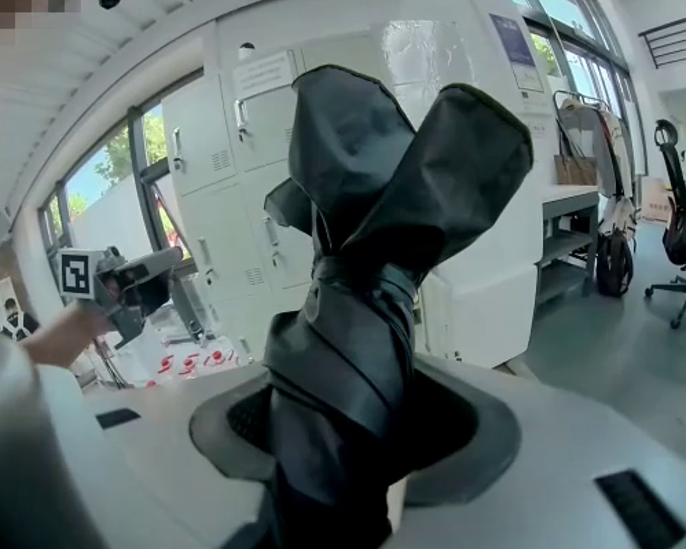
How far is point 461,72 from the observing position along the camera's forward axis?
22.77 inches

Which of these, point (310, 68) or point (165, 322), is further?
point (165, 322)

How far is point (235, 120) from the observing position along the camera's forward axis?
1.950ft

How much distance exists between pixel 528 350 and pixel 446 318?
80.5 centimetres

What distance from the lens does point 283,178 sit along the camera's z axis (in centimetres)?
67.3

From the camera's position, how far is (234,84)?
543 mm

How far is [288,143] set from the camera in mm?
633

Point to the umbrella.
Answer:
(369, 296)

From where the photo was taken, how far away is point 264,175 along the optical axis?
2.192 ft

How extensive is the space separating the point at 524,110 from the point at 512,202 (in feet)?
3.585

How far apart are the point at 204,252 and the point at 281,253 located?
0.333 metres

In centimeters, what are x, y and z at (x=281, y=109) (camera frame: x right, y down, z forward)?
(-22.7, -57.8, 58.9)

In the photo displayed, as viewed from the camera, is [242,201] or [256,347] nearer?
[242,201]

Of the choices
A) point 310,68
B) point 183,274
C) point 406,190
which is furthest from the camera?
point 183,274

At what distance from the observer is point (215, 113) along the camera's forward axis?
57.9cm

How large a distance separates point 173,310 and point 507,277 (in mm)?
2552

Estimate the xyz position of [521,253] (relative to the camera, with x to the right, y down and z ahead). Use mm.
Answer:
(779, -70, 734)

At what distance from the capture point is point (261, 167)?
25.90 inches
